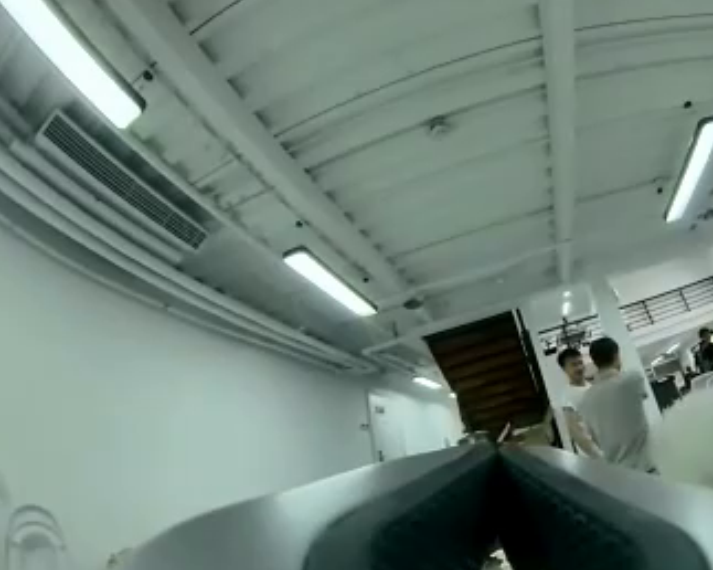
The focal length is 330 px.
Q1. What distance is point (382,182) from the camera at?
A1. Approximately 233.2 cm.

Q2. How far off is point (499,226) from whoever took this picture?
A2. 274.6 cm, roughly.

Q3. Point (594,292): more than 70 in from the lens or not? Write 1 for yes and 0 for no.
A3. 1

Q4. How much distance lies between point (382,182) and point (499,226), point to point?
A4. Best guess: 117.3 cm.

